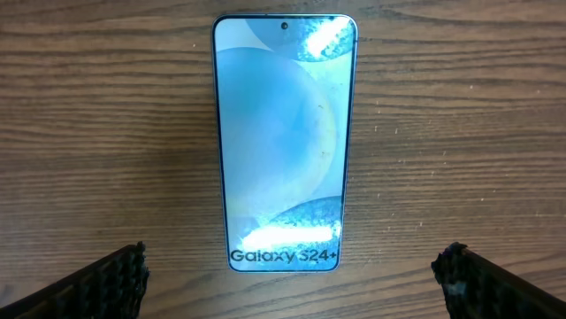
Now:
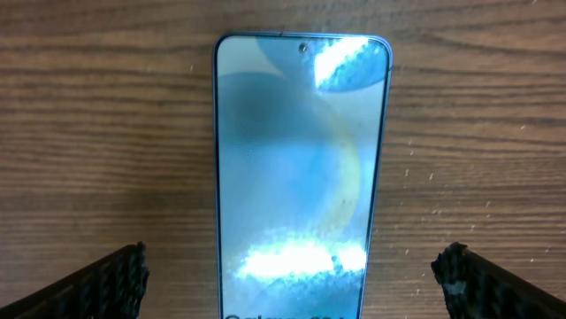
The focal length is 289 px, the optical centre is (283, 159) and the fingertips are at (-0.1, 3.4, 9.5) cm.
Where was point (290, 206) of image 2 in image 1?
[279, 159]
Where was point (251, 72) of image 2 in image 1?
[243, 47]
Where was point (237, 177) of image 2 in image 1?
[235, 136]
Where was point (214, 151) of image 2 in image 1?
[216, 116]
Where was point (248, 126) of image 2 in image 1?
[243, 93]
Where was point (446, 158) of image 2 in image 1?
[408, 115]
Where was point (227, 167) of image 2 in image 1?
[227, 128]
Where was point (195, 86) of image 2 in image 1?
[198, 61]
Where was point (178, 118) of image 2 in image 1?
[185, 88]
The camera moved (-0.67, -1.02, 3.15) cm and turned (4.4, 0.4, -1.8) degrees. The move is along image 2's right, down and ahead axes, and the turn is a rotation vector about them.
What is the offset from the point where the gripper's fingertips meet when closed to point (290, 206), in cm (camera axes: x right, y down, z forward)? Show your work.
Same point in image 1: (279, 159)
Lens distortion: small
With the camera's turn undone = (279, 159) rotated by (-4.4, -0.4, 1.8) degrees = (277, 181)
Parallax in y = 181 − 206 = -25 px
Pixels from centre = 181 − 159 = 22 px
Depth = (focal length × move down − pixels from centre × move ahead) / parallax = (289 × (-1.02) − 22 × 3.15) / (-25) = (-294.78 − 69.3) / (-25) = -364.08 / (-25) = 14.6 cm
Right of the camera = (x − centre x) × depth / focal length = (290 − 283) × 14.6 / 289 = 0.4 cm
Down from the camera = (y − centre y) × depth / focal length = (206 − 159) × 14.6 / 289 = 2.4 cm
Offset = (right, down, depth) − fingertips = (0.4, 2.4, 14.6) − (-0.1, 3.4, 9.5) = (0.5, -1.0, 5.1) cm
Would closing now pinch that exact spot? no
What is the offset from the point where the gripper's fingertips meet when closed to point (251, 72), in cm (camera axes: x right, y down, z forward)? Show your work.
Same point in image 1: (243, 47)
Lens distortion: small
With the camera's turn undone = (243, 47) rotated by (-4.4, -0.4, 1.8) degrees = (245, 71)
Parallax in x = 245 − 251 = -6 px, too small to triangulate
Depth by eye ≈ 12.5 cm
Right of the camera = (x − centre x) × depth / focal length = (251 − 283) × 12.5 / 289 = -1.4 cm
Down from the camera = (y − centre y) × depth / focal length = (72 − 159) × 12.5 / 289 = -3.8 cm
Offset = (right, down, depth) − fingertips = (-1.4, -3.8, 12.5) − (-0.1, 3.4, 9.5) = (-1.3, -7.2, 3.0) cm
Would closing now pinch that exact spot? no
